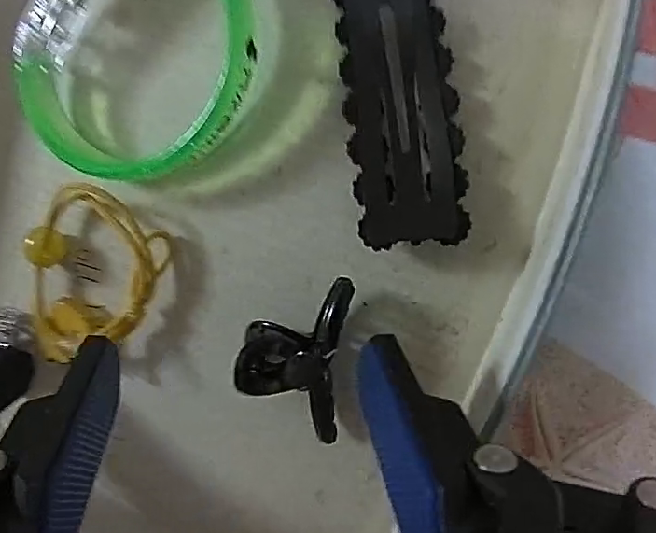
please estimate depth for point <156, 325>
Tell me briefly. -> Point <156, 325> is at a depth of 16.7 centimeters.
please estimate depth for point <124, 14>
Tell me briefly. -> Point <124, 14> is at a depth of 15.7 centimeters.
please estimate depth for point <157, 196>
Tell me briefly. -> Point <157, 196> is at a depth of 16.1 centimeters.
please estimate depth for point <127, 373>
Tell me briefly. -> Point <127, 373> is at a depth of 17.2 centimeters.
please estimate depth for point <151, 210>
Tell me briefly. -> Point <151, 210> is at a depth of 16.2 centimeters.
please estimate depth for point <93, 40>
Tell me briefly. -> Point <93, 40> is at a depth of 16.0 centimeters.
